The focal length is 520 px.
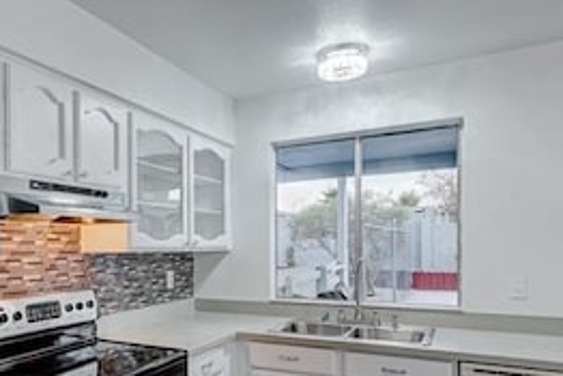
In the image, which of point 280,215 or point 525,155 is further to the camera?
point 280,215

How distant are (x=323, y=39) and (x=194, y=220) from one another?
1204mm

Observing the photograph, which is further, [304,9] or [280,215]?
[280,215]

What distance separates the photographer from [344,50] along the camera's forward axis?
2.70 m

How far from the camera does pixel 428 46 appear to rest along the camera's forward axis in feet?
9.49

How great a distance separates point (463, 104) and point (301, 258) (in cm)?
128

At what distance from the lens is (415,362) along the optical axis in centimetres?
246

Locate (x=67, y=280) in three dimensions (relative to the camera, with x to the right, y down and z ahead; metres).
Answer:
(-1.06, 0.46, 2.36)

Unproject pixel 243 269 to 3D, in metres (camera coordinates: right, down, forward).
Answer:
(-0.28, 0.57, 3.49)

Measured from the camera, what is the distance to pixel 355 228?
336 centimetres

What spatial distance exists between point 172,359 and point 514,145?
210 cm

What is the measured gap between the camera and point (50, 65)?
6.37 feet

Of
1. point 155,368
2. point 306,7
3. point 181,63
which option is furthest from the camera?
point 181,63

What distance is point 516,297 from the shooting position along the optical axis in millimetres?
2924

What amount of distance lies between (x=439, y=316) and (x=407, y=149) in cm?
99

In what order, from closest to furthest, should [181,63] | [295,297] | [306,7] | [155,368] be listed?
[155,368], [306,7], [181,63], [295,297]

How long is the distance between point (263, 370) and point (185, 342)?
534mm

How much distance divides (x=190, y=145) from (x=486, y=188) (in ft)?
5.36

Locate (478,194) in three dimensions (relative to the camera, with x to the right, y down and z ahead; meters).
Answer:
(1.01, 0.07, 3.07)

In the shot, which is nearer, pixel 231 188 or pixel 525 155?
pixel 525 155

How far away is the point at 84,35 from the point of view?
2.16m

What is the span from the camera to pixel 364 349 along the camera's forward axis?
8.28 feet

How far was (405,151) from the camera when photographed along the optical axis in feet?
10.9
